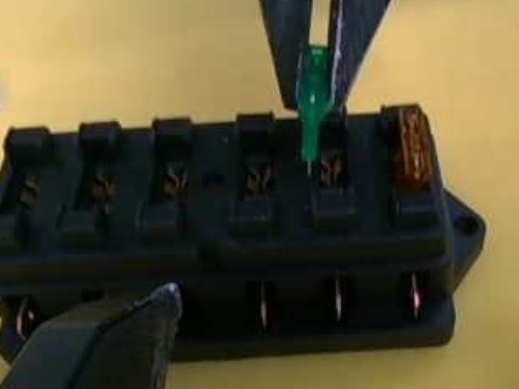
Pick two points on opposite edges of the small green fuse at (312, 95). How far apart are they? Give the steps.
Actual size ≈ 2.2 cm
Opposite edges: (312, 45), (312, 163)
Size in pixels = 163 - 45 = 118 px
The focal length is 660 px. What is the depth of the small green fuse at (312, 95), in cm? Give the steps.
Distance = focal length × actual size / size in pixels = 660 × 2.2 / 118 = 12.3 cm
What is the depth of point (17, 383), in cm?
6.7
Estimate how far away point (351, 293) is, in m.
0.126
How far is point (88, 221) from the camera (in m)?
0.117
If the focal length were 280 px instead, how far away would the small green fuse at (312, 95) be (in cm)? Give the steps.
Distance = focal length × actual size / size in pixels = 280 × 2.2 / 118 = 5.2 cm
